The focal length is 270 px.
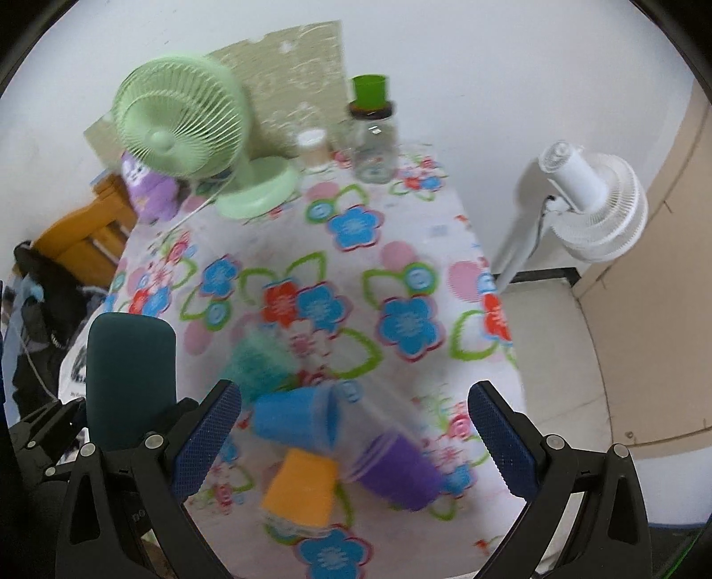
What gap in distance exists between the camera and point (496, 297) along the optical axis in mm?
332

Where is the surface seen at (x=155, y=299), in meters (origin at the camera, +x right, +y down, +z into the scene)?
(-0.347, -0.009, 0.390)

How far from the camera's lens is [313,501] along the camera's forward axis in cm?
20.2

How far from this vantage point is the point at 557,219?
500mm

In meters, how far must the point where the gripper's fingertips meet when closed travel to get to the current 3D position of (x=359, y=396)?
0.179

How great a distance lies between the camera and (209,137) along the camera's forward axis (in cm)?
25.9

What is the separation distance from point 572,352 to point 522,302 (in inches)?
14.04

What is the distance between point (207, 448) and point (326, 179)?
0.481 m

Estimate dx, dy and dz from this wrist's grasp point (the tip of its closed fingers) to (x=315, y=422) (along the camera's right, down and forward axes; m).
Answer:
(-0.035, 0.066, 0.095)

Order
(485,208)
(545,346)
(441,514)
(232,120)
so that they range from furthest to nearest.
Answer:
(545,346)
(485,208)
(232,120)
(441,514)

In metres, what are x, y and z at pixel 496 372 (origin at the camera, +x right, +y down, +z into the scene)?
(0.170, 0.080, 0.289)

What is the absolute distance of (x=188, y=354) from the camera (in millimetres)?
338

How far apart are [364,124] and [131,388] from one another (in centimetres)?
41.9

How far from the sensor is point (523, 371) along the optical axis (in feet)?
3.151

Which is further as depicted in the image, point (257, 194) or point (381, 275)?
point (257, 194)

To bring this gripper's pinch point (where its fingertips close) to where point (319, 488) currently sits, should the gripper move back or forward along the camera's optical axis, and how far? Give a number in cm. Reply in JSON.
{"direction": "forward", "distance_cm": 8.2}

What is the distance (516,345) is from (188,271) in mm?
1172

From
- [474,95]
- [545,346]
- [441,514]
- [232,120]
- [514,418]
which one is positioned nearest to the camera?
[514,418]

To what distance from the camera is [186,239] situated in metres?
0.444

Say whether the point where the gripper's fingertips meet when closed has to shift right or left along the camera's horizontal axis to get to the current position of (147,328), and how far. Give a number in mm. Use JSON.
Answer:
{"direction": "left", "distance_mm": 119}

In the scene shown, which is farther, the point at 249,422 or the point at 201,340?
the point at 201,340

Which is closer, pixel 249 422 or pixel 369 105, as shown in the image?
pixel 249 422

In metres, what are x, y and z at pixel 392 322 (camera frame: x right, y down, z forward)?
(0.047, 0.021, 0.330)

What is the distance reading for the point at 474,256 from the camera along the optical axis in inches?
14.32

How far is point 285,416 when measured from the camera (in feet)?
0.771

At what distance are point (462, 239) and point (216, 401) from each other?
15.10 inches

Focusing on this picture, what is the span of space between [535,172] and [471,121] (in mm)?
269
